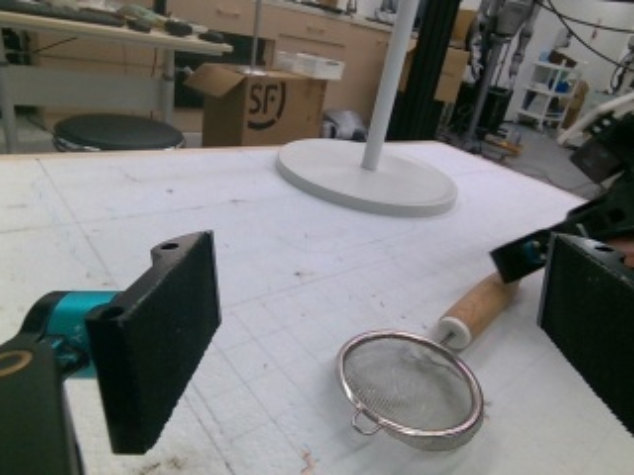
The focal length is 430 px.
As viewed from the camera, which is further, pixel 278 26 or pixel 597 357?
pixel 278 26

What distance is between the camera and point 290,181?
17.49 inches

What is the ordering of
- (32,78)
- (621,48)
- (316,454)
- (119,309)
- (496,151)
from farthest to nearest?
1. (621,48)
2. (496,151)
3. (32,78)
4. (316,454)
5. (119,309)

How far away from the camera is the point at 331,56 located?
9.824ft

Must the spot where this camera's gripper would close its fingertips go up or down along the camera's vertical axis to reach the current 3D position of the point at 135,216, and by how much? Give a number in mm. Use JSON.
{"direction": "up", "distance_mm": 23}

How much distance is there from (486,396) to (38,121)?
260.8cm

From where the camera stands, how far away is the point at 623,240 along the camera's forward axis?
0.260 m

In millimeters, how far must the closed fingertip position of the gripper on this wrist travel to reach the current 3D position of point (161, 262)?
53

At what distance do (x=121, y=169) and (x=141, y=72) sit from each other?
6.560ft

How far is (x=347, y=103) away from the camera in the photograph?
323.8cm

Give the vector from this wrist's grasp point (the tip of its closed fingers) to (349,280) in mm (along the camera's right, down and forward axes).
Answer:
(8, 22, 185)

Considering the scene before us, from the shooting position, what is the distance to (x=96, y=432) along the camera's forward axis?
0.556 feet

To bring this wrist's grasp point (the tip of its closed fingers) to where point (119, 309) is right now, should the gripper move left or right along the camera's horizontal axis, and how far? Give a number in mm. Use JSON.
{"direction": "left", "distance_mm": 46}

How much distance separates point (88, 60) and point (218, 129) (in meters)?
0.744

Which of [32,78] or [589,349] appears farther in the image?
[32,78]

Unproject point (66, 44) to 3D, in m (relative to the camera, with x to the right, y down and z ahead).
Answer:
(-1.146, -0.886, 2.020)

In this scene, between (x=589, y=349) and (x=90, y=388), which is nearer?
(x=589, y=349)

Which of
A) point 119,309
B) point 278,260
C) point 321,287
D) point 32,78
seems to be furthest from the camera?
point 32,78

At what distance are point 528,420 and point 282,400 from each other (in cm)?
12.3

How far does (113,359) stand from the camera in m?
0.067

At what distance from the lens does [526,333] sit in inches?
10.86

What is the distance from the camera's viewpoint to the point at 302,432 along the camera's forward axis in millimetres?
184

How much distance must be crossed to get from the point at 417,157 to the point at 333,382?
19.11 inches

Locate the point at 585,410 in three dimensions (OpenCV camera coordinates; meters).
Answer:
(0.144, 0.093, 0.221)

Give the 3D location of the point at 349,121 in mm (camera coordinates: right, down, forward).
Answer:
(199, -693, 2569)

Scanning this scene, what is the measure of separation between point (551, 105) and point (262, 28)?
11.601 feet

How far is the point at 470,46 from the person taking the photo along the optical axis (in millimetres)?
3195
